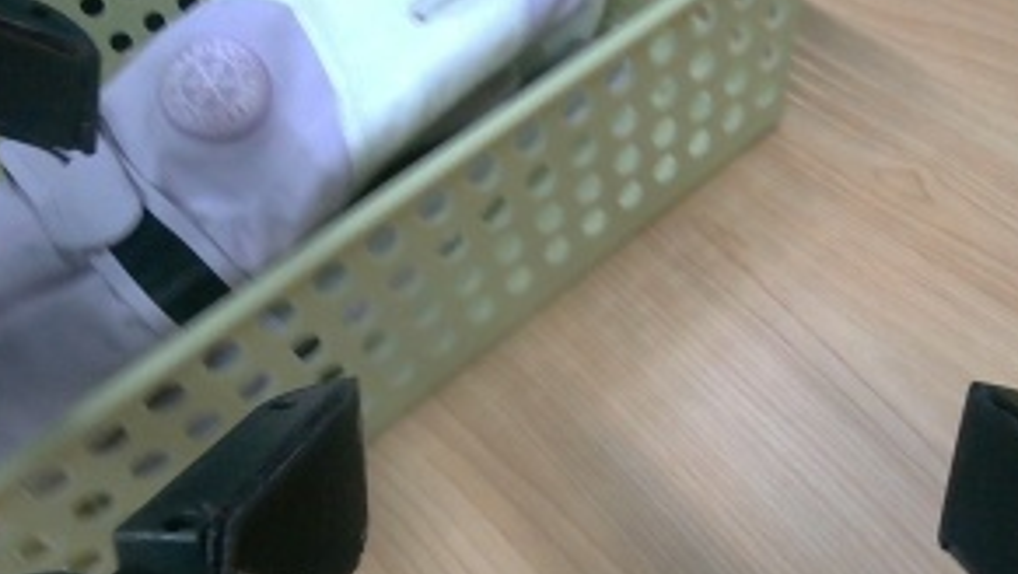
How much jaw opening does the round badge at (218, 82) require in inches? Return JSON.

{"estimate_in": 1.2}

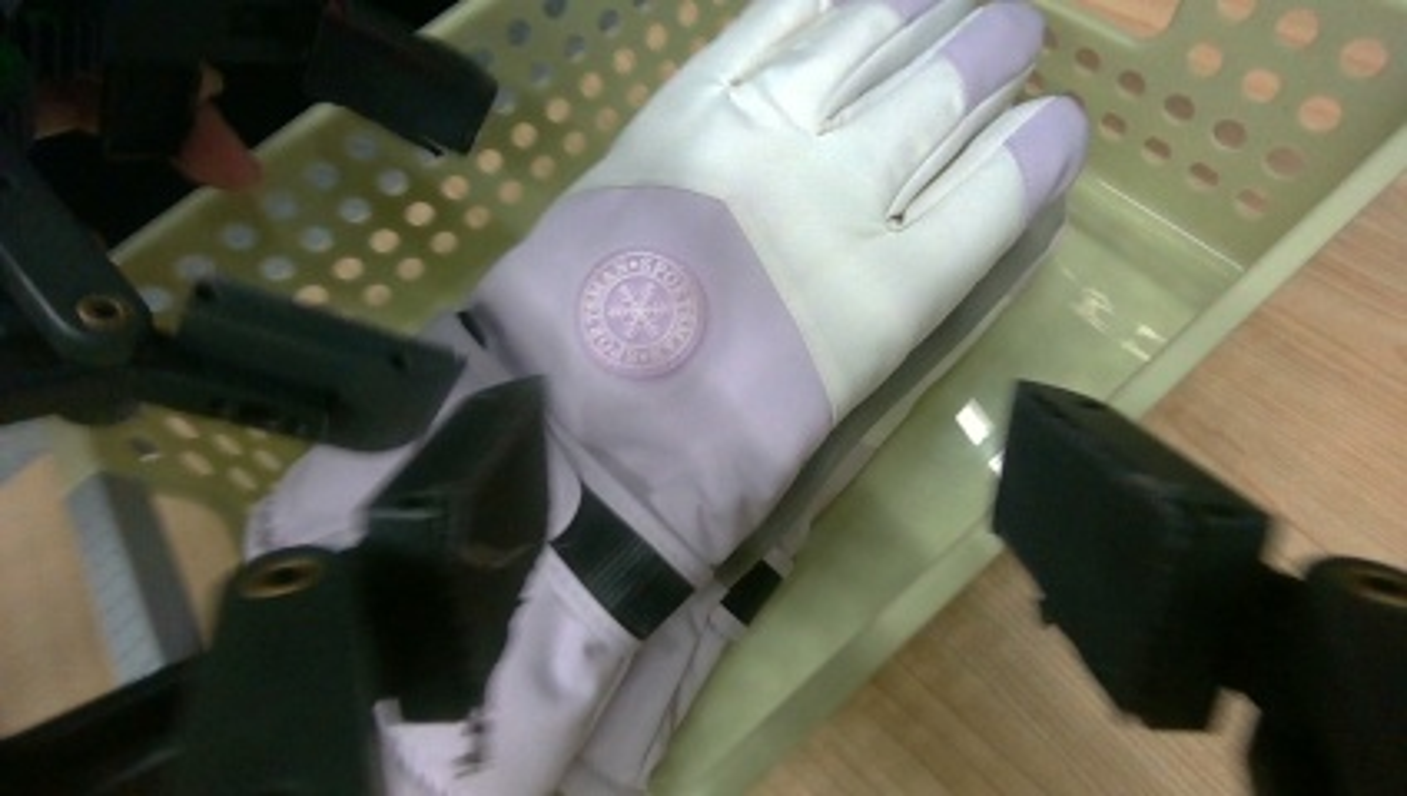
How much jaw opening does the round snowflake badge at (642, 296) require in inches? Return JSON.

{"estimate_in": 1.1}

